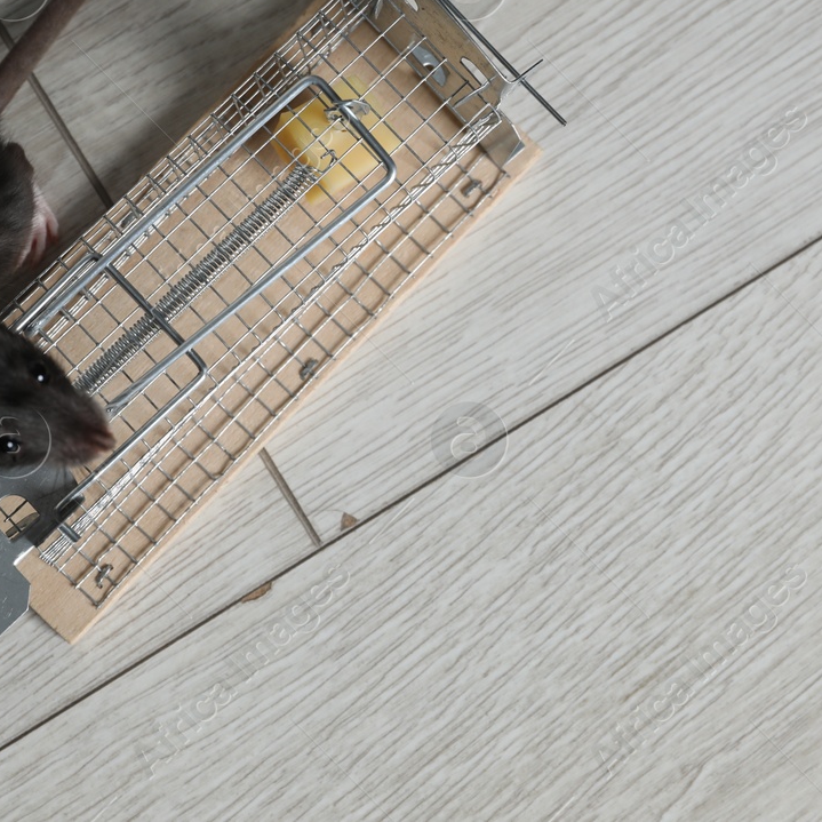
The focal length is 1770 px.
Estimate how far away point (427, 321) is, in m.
0.511
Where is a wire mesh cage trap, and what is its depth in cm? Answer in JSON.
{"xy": [168, 337], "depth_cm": 47.0}
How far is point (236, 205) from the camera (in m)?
0.478
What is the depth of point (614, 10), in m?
0.519
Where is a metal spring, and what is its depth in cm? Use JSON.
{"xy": [200, 276], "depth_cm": 46.3}
